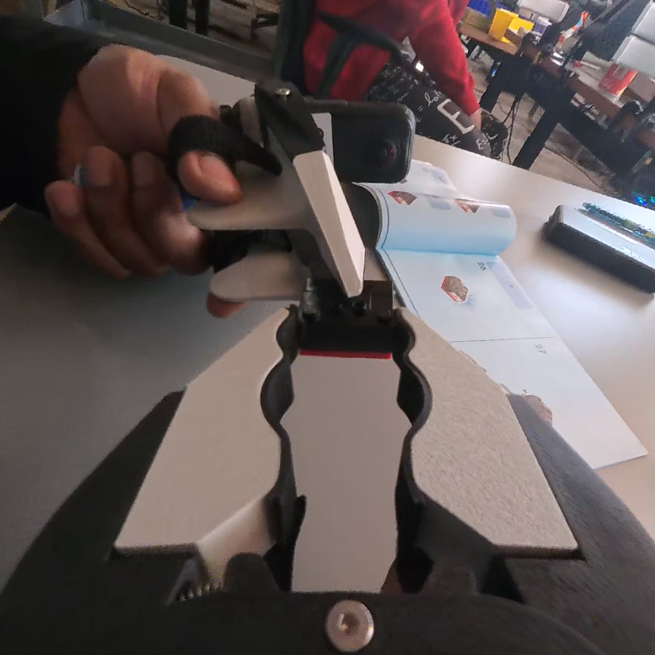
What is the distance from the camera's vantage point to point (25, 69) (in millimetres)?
197

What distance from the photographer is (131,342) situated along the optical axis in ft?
0.67

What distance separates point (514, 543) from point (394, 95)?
1278 mm

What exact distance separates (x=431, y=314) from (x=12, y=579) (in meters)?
0.26

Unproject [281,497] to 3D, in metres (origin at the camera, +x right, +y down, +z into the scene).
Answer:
(-0.008, 0.030, 0.070)

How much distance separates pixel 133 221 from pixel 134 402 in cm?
8.5

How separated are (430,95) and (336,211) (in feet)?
3.78

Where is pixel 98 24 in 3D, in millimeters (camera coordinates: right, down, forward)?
(-1023, -1361, 1963)

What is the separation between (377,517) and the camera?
0.571 ft

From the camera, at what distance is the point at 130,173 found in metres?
0.20

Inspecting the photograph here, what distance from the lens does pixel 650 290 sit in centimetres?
40.0

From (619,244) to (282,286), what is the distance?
40.0 cm

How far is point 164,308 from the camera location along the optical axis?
225mm

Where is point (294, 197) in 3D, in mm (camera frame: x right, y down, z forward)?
(-12, -50, 160)

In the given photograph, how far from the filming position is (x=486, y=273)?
33.7cm

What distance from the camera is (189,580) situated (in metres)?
0.06

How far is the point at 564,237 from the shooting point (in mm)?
409
